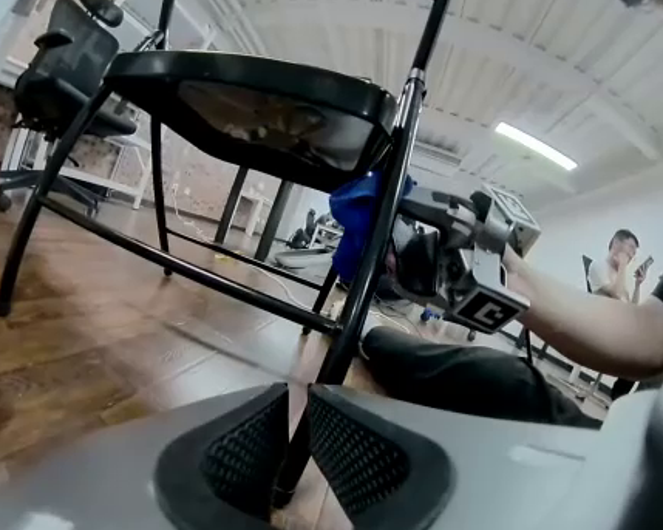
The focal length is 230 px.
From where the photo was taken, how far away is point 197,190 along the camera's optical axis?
3.074 meters

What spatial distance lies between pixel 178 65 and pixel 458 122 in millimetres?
4566

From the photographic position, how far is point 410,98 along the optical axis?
0.827ft

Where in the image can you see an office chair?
[71,62]

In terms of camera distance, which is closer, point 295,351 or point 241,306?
point 295,351

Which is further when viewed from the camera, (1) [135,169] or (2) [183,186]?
(2) [183,186]

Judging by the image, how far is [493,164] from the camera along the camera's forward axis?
4136 millimetres

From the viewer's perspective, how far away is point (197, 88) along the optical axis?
0.782ft

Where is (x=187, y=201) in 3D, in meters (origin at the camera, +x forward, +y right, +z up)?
(2.965, -2.090, 0.959)

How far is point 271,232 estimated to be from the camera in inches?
58.32

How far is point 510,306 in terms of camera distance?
188mm

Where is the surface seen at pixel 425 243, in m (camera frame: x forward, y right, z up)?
(0.248, 0.102, 0.023)

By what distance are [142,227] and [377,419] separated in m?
1.515

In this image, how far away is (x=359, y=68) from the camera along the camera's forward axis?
2.933m

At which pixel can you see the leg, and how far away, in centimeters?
(380, 248), 18.8 centimeters

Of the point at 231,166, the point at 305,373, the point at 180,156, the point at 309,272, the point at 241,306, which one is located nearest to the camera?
the point at 305,373

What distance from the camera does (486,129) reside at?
129.63 inches

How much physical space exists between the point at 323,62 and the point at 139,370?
4233mm

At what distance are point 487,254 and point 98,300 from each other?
587 millimetres
